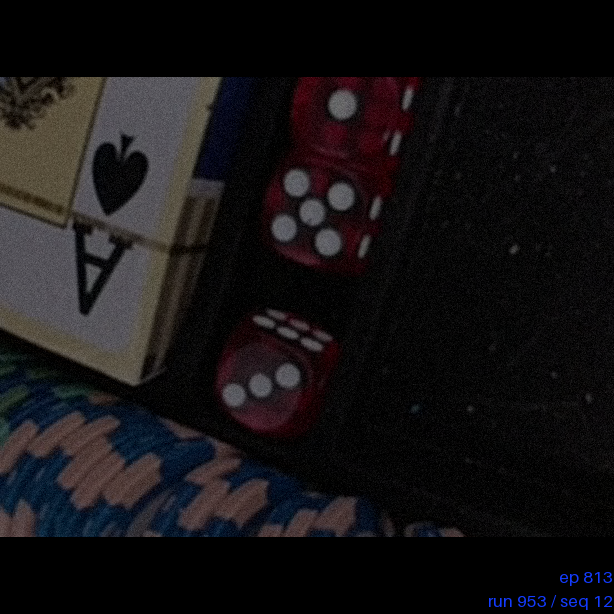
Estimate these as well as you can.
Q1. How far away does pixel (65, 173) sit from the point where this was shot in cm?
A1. Pixel (65, 173) lies at roughly 11.0 cm from the camera.

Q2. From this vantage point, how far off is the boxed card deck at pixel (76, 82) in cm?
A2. The camera sees the boxed card deck at pixel (76, 82) at a depth of 10.7 cm.

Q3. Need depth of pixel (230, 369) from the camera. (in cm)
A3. The depth of pixel (230, 369) is 11.7 cm.

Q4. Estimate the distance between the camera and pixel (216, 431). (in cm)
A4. The distance from the camera to pixel (216, 431) comes out to 12.1 cm.

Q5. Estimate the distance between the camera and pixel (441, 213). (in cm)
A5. Relative to the camera, pixel (441, 213) sits at a depth of 11.9 cm.

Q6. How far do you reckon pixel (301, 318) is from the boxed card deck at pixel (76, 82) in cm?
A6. From pixel (301, 318) to the boxed card deck at pixel (76, 82) it is 5.2 cm.

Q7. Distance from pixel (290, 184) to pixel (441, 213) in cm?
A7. Pixel (441, 213) and pixel (290, 184) are 2.6 cm apart.

